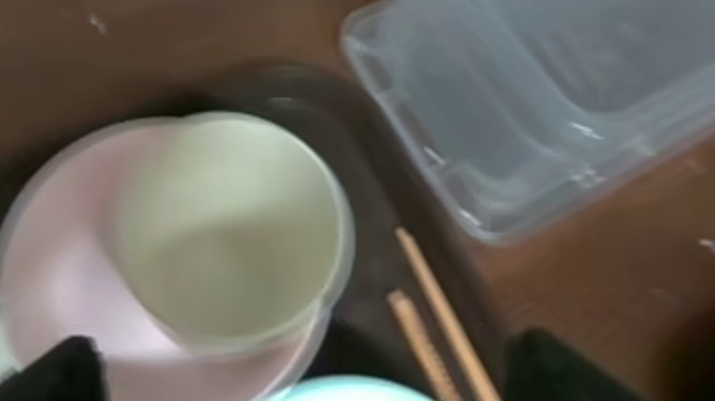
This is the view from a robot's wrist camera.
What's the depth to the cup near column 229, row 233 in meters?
0.230 meters.
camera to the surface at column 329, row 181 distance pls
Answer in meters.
0.227 meters.
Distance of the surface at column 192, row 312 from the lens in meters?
0.206 meters.
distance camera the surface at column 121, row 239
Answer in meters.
0.201 meters.
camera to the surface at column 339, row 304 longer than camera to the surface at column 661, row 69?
No.
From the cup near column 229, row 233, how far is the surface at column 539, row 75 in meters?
0.122 meters.
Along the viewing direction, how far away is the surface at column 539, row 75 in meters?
0.242 meters.
